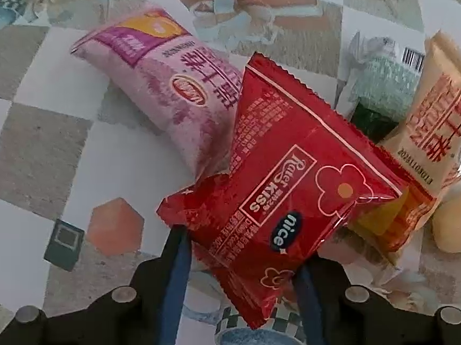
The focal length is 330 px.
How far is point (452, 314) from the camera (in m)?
0.062
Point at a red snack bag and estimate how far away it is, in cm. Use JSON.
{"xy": [280, 189], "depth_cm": 10.0}
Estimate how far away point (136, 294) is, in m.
0.078
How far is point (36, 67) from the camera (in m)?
0.184
